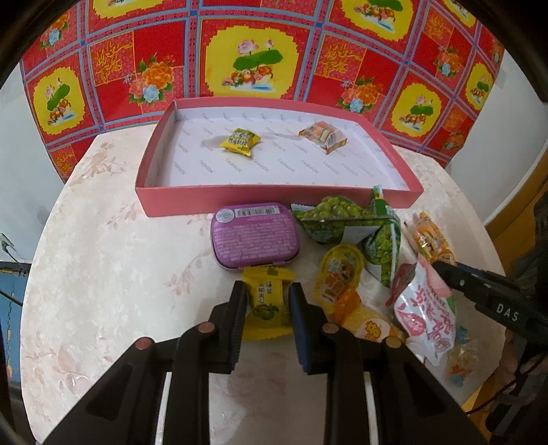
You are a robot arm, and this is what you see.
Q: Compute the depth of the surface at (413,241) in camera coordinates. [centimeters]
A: 16.3 cm
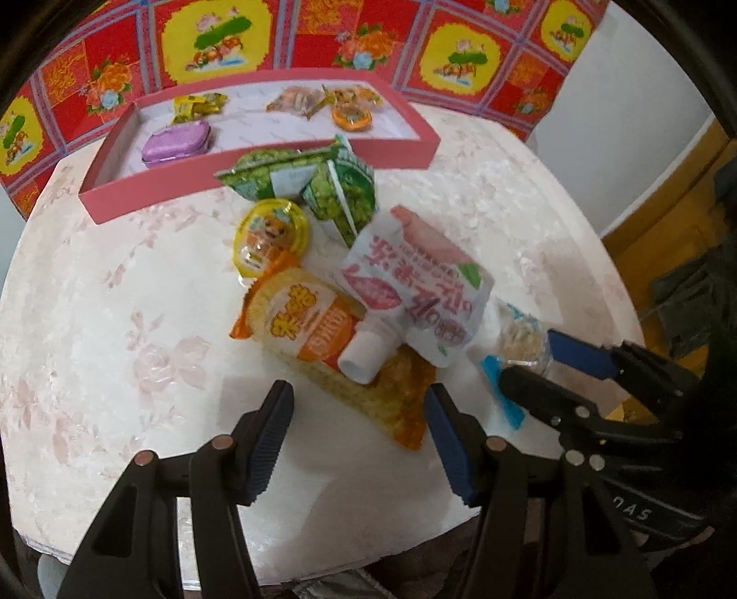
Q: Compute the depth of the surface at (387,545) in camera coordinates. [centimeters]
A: 10.1 cm
